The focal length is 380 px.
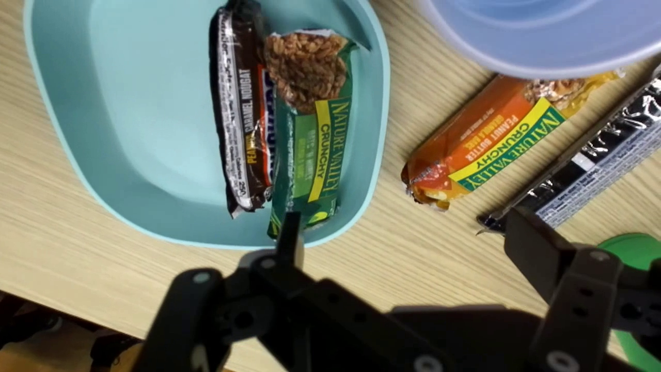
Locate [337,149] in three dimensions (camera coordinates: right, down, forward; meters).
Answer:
(0.003, -0.022, 0.226)

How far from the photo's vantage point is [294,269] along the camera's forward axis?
11.4 cm

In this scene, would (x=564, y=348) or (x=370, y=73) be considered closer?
(x=564, y=348)

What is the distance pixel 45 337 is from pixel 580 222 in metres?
1.892

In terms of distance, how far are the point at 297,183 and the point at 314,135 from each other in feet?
0.101

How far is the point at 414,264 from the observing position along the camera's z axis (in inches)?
12.30

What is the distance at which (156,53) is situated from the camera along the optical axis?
221mm

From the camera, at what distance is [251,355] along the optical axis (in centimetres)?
39.4

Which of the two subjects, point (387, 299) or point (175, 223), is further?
point (387, 299)

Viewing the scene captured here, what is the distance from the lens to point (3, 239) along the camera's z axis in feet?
1.034

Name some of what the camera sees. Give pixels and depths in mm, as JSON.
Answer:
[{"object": "wood-grain table", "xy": [397, 271], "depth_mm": 318}, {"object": "black-wrapped bar", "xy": [580, 160], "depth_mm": 233}, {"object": "turquoise plate", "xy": [134, 118], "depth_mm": 245}]

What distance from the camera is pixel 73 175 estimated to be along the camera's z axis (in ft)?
0.903

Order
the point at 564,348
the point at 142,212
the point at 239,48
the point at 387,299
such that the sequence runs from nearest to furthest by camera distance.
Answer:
the point at 564,348, the point at 239,48, the point at 142,212, the point at 387,299

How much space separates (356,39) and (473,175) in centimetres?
10.6

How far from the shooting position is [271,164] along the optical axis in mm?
229

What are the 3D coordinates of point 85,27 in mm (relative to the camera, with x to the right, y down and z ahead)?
(-137, -88, 210)

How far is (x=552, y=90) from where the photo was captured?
0.659ft

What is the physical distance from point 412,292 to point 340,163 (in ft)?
0.522
